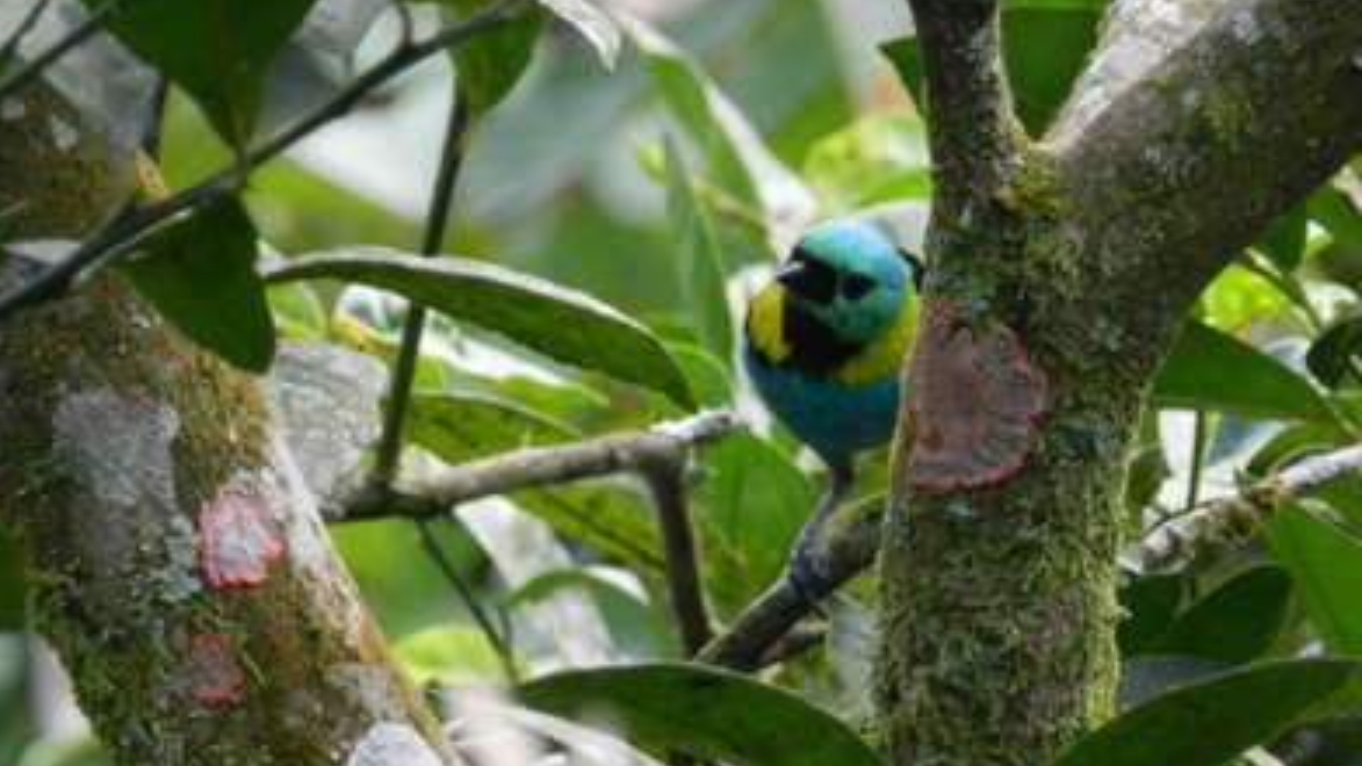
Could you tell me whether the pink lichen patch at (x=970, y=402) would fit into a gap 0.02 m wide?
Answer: no
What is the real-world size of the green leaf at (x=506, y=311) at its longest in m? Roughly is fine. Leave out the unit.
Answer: 0.11
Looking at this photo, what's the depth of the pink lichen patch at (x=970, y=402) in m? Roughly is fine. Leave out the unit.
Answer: 1.06
